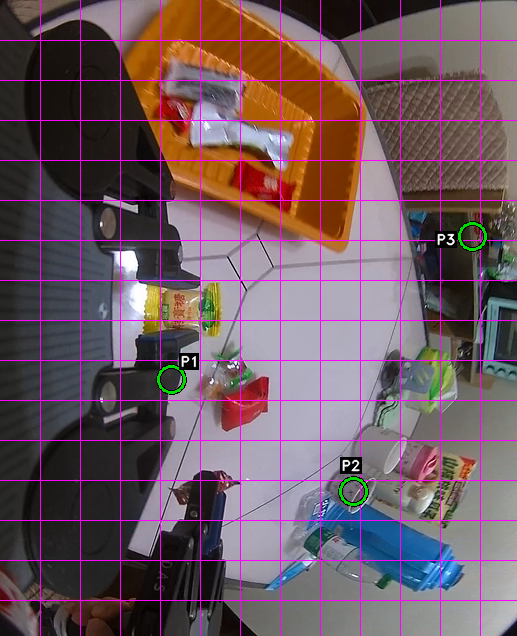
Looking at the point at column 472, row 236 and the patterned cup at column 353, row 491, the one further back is the point at column 472, row 236.
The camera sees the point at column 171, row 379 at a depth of 99 millimeters.
